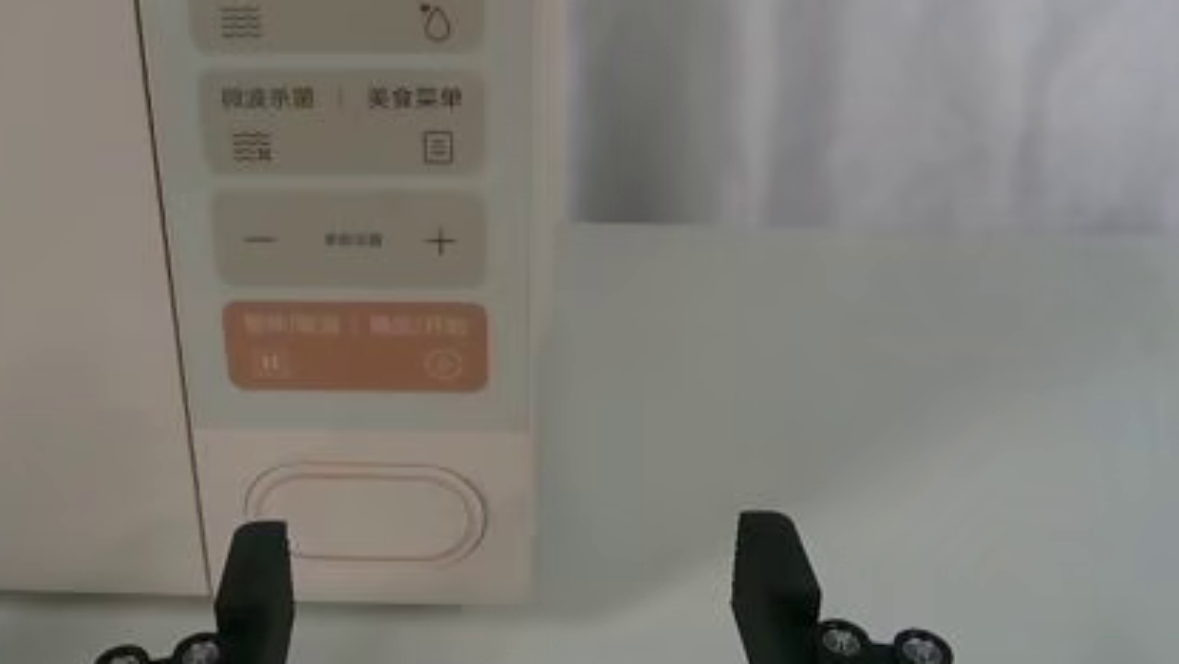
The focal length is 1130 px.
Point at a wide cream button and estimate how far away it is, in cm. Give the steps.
Position in the image: (365, 511)
Endpoints: (246, 512), (485, 512)
Size in pixels = 485 − 246 = 239 px
Actual size ≈ 5.7 cm
Distance from the camera = focal length × actual size / size in pixels = 1130 × 5.7 / 239 = 26.9 cm
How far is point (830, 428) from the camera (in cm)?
36.9
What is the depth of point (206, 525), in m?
0.271
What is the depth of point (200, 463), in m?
0.263
